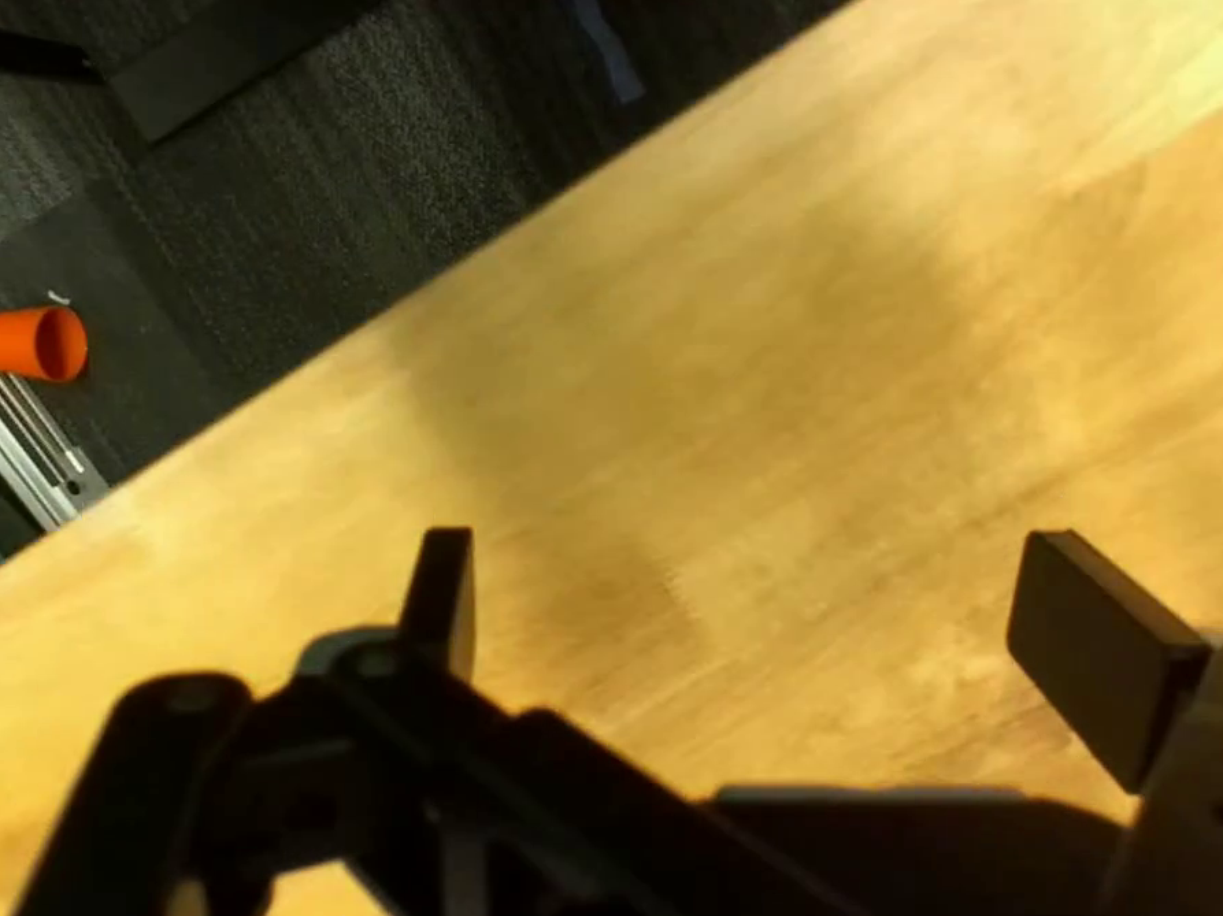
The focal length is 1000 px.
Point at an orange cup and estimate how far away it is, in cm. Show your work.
Pixel: (30, 342)
Edges: (28, 308), (28, 378)
Size in pixels = 378 − 308 = 70 px
Physical size ≈ 7.8 cm
Depth = focal length × physical size ÷ size in pixels = 1000 × 7.8 ÷ 70 = 111.4 cm
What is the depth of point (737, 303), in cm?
27.7
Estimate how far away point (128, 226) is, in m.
1.137
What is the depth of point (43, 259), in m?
1.151
